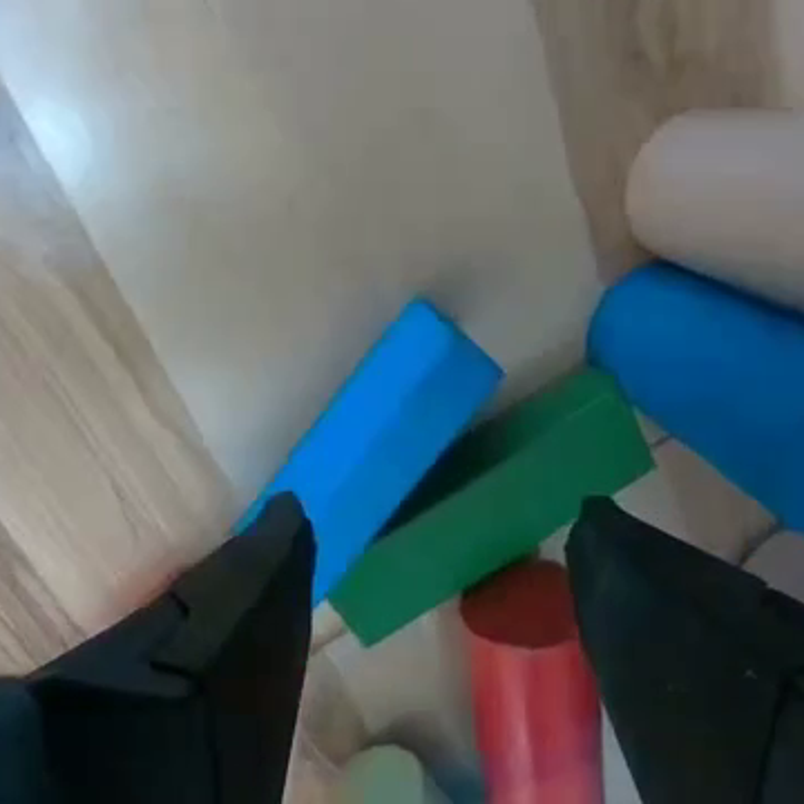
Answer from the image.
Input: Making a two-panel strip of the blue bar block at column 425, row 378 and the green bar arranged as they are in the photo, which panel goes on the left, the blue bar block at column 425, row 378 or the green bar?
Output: the blue bar block
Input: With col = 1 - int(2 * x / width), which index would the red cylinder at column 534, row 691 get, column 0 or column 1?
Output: column 0
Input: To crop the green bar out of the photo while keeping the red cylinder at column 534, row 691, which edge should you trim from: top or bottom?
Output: top
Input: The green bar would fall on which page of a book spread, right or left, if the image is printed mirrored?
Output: left
